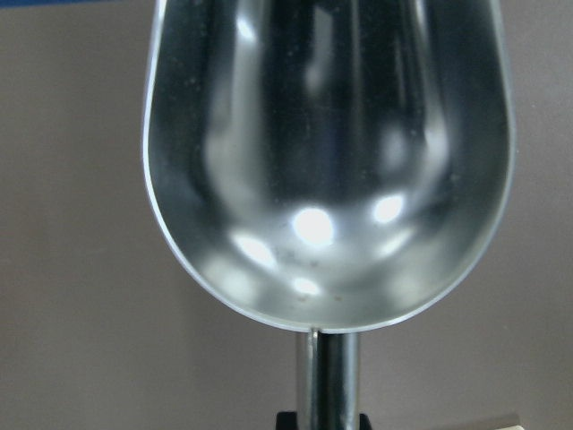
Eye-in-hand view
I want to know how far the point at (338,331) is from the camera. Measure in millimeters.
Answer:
Approximately 112 mm.
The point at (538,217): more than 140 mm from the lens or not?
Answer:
Yes
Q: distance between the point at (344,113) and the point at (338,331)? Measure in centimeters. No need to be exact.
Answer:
Roughly 7 cm.
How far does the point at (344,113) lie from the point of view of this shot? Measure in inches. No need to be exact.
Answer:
Somewhere near 6 in.
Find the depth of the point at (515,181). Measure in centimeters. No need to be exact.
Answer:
Estimated at 29 cm.
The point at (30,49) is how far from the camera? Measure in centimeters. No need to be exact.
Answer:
Maybe 25 cm.
